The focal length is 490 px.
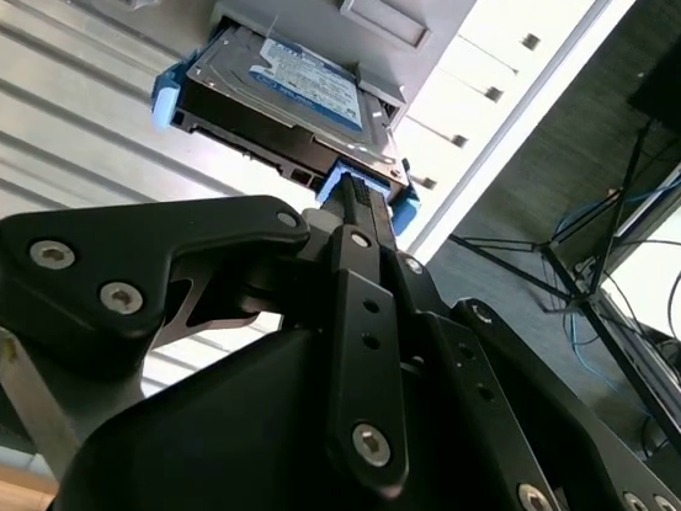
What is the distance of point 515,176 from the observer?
1.292 m

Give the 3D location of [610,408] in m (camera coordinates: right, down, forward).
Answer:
(0.985, 0.558, 1.830)

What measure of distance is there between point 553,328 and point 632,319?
0.517 m

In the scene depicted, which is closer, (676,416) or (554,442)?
(554,442)

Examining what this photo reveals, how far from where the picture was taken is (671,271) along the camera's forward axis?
129.9 cm

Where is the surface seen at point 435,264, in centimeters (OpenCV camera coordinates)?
(28.0, 2.5, 146.2)

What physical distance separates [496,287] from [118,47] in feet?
4.547

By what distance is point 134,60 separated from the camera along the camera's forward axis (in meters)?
0.320

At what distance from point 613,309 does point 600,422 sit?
115.3 cm

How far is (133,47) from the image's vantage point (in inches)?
12.42

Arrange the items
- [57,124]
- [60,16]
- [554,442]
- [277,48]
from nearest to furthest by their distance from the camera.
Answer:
[554,442], [277,48], [60,16], [57,124]

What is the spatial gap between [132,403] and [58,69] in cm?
33.5

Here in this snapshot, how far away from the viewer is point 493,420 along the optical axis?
3.12 inches

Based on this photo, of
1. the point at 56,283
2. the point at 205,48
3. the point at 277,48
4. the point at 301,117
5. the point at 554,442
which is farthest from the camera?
the point at 277,48

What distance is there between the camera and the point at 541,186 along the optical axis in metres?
1.313

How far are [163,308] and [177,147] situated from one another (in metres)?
0.309

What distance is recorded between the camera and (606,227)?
1.351 meters

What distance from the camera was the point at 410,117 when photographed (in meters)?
0.349

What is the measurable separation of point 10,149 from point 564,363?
1.765 m

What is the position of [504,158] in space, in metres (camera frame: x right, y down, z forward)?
(0.123, -0.073, 0.369)

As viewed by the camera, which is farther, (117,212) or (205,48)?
(205,48)

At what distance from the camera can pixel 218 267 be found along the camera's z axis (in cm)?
10.0
